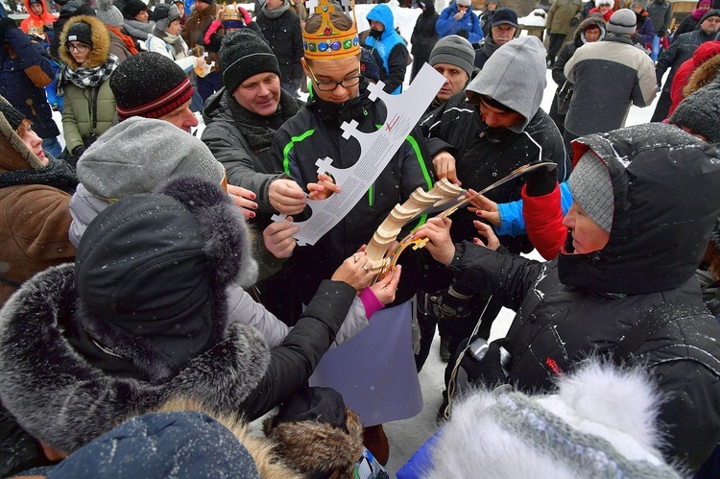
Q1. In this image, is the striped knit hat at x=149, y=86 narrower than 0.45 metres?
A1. yes

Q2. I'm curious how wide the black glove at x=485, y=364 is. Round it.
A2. roughly 0.1 metres

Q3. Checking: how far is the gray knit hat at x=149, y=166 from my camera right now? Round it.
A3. roughly 1.0 metres

